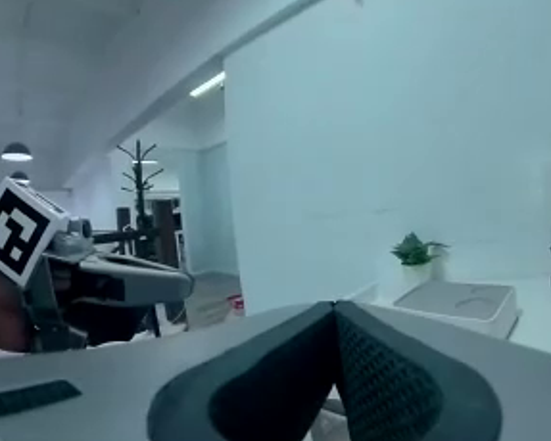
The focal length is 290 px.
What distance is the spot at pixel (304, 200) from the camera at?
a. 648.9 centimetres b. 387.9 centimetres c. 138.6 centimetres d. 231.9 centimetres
c
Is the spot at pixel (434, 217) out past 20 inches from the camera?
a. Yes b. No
a
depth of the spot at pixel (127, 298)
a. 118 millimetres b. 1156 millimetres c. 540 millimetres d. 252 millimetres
d
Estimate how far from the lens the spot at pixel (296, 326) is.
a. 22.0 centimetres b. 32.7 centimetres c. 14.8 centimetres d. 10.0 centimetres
d
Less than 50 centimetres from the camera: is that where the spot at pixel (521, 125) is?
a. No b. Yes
a
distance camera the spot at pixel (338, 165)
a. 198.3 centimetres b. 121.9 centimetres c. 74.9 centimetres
b
